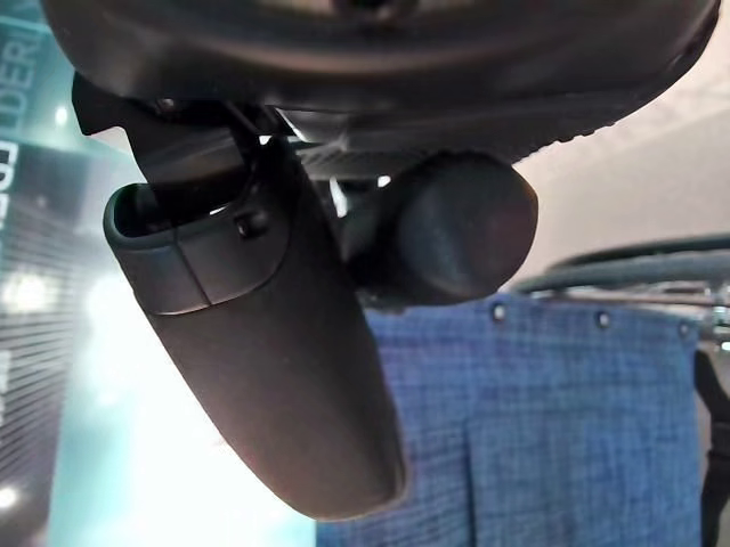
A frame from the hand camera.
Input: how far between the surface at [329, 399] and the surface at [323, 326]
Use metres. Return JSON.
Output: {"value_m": 0.016}
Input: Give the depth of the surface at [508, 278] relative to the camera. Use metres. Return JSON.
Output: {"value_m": 0.069}
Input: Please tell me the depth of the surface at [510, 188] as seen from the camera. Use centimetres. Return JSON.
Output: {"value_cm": 6.5}
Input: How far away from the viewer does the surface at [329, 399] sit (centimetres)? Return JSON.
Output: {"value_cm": 7.0}
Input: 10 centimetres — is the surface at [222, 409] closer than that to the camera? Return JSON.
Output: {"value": true}
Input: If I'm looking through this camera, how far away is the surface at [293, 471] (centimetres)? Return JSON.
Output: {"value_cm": 7.6}
